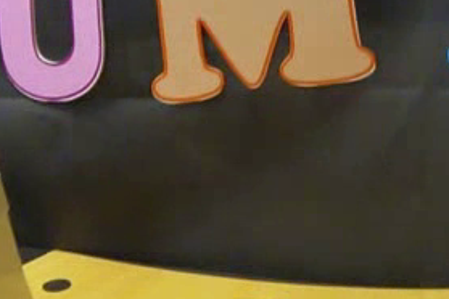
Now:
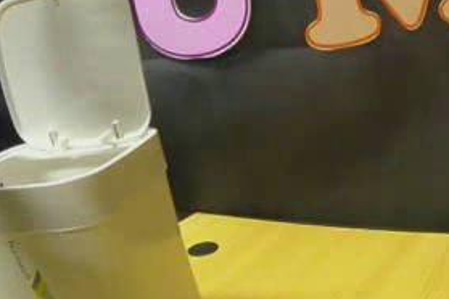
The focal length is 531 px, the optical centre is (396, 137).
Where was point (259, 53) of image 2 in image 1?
[110, 102]
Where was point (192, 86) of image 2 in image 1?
[48, 128]
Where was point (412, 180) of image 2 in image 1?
[249, 233]
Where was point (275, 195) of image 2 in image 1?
[123, 241]
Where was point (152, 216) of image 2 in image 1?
out of view
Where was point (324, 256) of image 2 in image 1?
out of view
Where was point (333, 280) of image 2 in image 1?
out of view
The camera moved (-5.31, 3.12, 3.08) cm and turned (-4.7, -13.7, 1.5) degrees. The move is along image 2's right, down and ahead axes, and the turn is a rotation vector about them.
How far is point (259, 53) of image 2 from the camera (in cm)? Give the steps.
Same point in image 1: (110, 102)
Lens distortion: too large to triangulate
Estimated depth: about 79.6 cm
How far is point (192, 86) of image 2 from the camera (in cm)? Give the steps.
Same point in image 1: (48, 128)
Lens distortion: too large to triangulate
Estimated depth: about 84.7 cm
